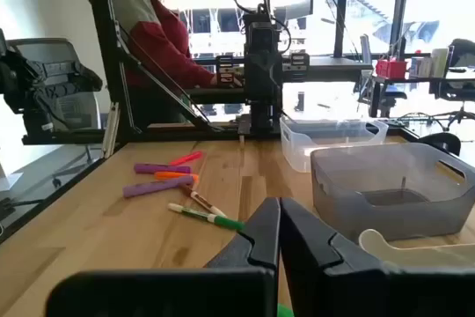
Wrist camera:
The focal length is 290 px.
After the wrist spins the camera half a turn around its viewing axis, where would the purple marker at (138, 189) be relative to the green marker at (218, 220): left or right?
right
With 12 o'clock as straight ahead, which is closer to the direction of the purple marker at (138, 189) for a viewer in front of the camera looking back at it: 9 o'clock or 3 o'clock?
3 o'clock
